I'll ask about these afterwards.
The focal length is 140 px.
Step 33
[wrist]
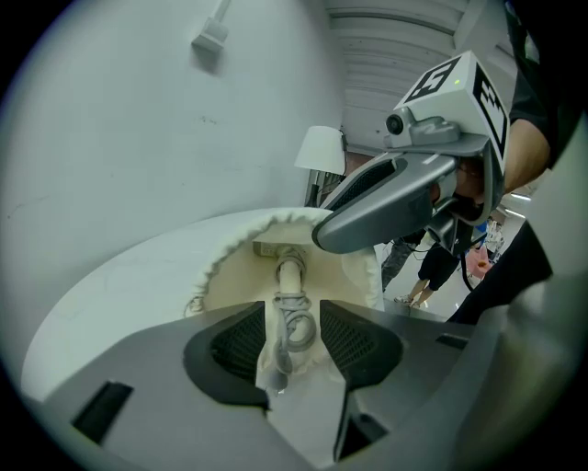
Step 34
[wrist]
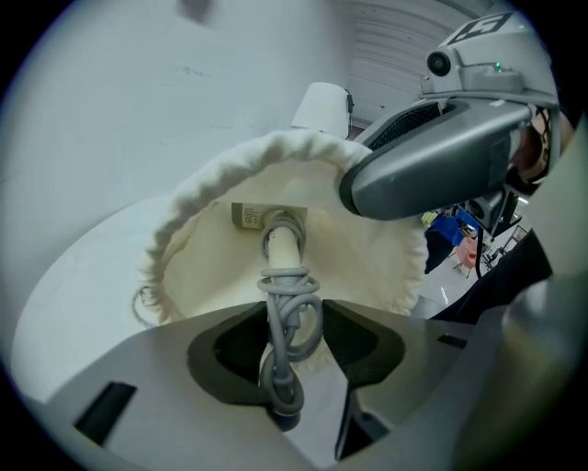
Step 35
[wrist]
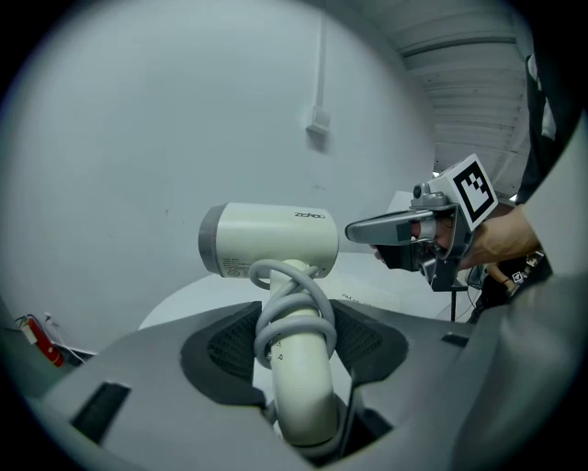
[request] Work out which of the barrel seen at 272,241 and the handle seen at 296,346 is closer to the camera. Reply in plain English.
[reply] That would be the handle.
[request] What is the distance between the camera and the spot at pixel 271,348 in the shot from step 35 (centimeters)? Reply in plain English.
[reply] Its depth is about 6.8 centimetres.
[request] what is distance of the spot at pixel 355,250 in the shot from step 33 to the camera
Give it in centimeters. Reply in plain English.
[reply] Roughly 8.7 centimetres from the viewpoint.
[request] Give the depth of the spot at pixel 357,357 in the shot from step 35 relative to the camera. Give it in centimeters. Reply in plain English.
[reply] Estimated at 5.6 centimetres.
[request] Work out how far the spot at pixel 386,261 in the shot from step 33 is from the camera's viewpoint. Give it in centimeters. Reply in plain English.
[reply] 130.9 centimetres or so.
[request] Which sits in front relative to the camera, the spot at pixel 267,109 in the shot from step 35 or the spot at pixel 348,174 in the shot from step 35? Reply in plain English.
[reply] Looks like the spot at pixel 267,109 in the shot from step 35.
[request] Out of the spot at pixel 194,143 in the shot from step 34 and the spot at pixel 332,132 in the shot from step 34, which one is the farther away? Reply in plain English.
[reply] The spot at pixel 332,132 in the shot from step 34.
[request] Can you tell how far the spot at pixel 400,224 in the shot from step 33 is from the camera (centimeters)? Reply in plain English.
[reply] Somewhere near 6.7 centimetres.
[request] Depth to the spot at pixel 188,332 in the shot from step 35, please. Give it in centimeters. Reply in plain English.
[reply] I'd estimate 4.2 centimetres.
